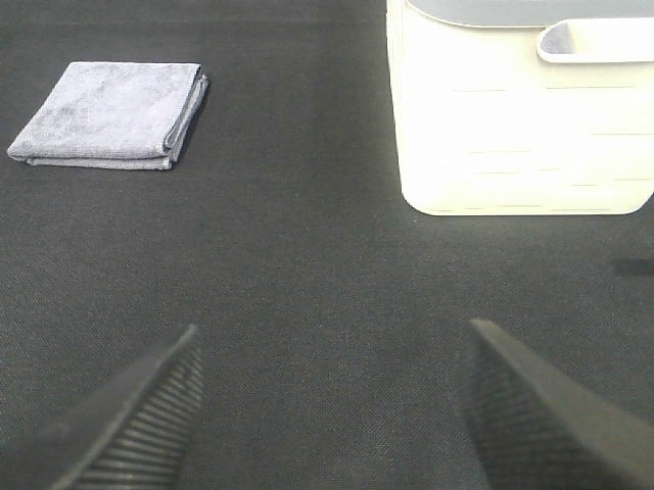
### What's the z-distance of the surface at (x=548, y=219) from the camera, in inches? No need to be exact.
18 inches.

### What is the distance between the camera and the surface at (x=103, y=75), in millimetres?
589 millimetres.

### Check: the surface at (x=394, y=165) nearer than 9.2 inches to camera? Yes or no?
No.

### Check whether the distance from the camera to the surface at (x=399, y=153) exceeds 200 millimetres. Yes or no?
Yes.

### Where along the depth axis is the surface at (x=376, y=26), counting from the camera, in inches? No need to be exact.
27 inches.

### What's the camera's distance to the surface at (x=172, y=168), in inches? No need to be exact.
20 inches.

